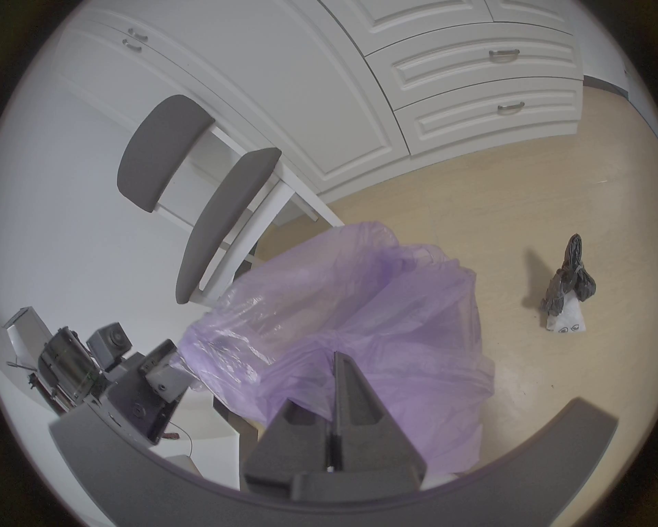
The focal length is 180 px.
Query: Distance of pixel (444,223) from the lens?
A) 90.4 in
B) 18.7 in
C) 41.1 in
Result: B
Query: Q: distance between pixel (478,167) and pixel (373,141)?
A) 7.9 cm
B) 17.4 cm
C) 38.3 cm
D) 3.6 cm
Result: C
